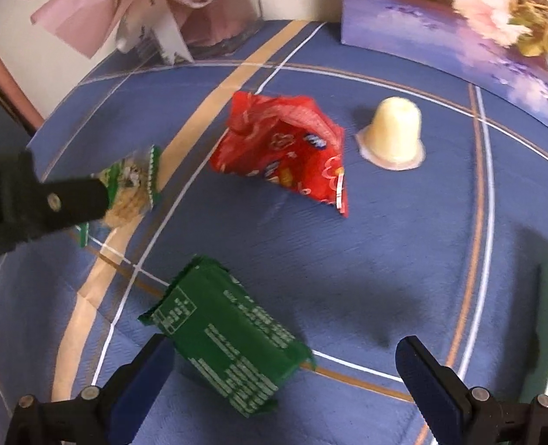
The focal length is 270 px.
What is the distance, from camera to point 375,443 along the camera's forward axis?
8.9 cm

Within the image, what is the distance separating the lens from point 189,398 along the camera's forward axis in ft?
0.372

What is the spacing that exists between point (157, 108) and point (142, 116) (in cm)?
1.8

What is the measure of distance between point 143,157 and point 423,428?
0.814 ft

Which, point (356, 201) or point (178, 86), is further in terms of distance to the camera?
point (178, 86)

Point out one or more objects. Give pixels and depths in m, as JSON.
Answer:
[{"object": "biscuit packet", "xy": [131, 189], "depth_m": 0.161}, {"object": "dark green packet", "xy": [230, 338], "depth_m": 0.103}, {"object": "red packet", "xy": [285, 156], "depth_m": 0.143}, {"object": "pale jelly cup", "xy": [393, 134], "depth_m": 0.145}]

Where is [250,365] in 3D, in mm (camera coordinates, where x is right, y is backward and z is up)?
(-10, -96, -57)

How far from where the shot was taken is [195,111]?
22.0 centimetres

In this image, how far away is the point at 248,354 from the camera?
3.88 inches

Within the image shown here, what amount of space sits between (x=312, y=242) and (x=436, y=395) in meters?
0.099

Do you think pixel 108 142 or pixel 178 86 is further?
pixel 178 86

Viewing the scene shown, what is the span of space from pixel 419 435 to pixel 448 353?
4.6 cm

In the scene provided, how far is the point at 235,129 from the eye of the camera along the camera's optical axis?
0.136 metres

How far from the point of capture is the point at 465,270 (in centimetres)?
12.2

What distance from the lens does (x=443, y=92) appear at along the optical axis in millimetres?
195

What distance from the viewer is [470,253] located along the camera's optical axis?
4.95 inches

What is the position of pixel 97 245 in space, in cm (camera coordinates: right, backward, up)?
(-13.4, -17.0, -1.3)

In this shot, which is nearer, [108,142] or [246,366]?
[246,366]
